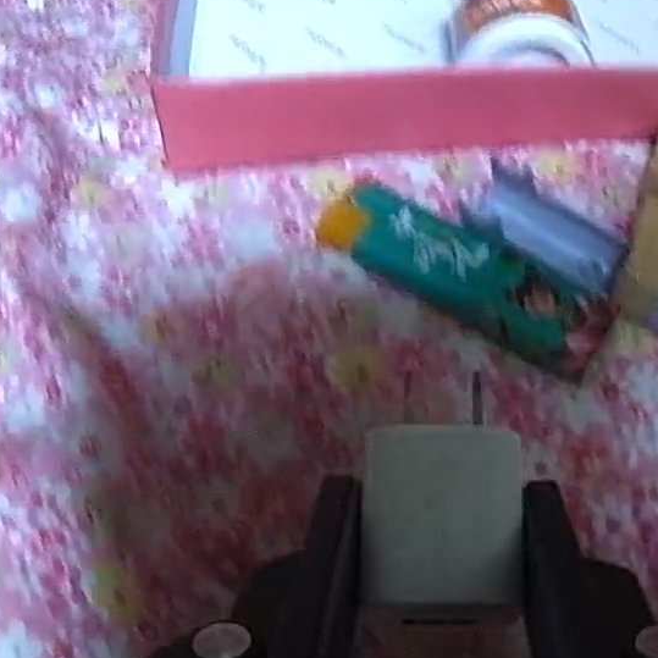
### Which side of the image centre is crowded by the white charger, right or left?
right

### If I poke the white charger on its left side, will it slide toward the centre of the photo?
no

